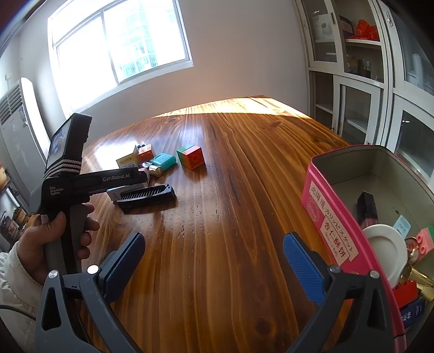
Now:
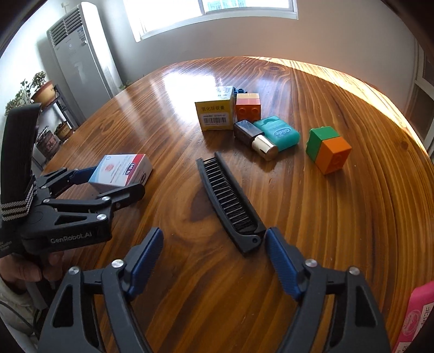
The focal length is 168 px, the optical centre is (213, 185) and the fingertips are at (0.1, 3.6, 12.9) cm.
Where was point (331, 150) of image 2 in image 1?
[185, 155]
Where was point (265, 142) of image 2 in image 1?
[153, 168]
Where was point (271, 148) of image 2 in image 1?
[156, 169]
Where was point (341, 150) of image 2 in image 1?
[192, 151]
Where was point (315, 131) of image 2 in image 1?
[178, 150]
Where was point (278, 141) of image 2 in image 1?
[161, 164]
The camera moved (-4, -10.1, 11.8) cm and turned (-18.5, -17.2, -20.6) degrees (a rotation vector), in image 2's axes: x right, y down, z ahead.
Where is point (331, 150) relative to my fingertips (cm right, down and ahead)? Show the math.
Same point in image 1: (185, 155)
Lens distortion: too large to triangulate
Estimated depth ≈ 12.2 cm
Right of the camera ≈ 10.7 cm
Down from the camera ≈ -3.2 cm
From the fingertips = (right, down, depth) − fingertips = (10.7, -3.2, 12.2) − (0.1, 3.6, 12.9) = (10.6, -6.8, -0.7) cm
Would the fingertips close on that exact spot? no
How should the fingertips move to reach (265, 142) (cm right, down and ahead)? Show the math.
Same point in image 1: (153, 168)
Lens distortion: too large to triangulate
Estimated depth ≈ 15.6 cm
Right of the camera ≈ 5.1 cm
Down from the camera ≈ -4.2 cm
From the fingertips = (right, down, depth) − fingertips = (5.1, -4.2, 15.6) − (0.1, 3.6, 12.9) = (5.0, -7.8, 2.7) cm
Would the fingertips close on that exact spot? no
